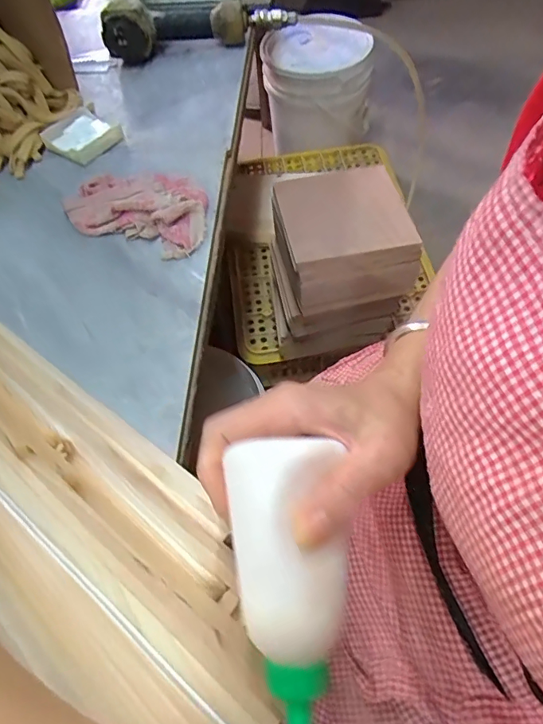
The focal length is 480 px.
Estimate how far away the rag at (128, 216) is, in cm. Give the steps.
Opposite edges: (64, 202), (206, 224)
Physical size ≈ 15.4 cm
Size in the image = √((206 - 64)² + (224 - 202)²) = 144 px
Depth = focal length × physical size / size in the image = 480 × 15.4 / 144 = 51.3 cm
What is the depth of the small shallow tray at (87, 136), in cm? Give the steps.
Opposite edges: (41, 133), (123, 138)
Physical size ≈ 10.2 cm
Size in the image = √((123 - 41)² + (138 - 133)²) = 82 px
Depth = focal length × physical size / size in the image = 480 × 10.2 / 82 = 59.7 cm
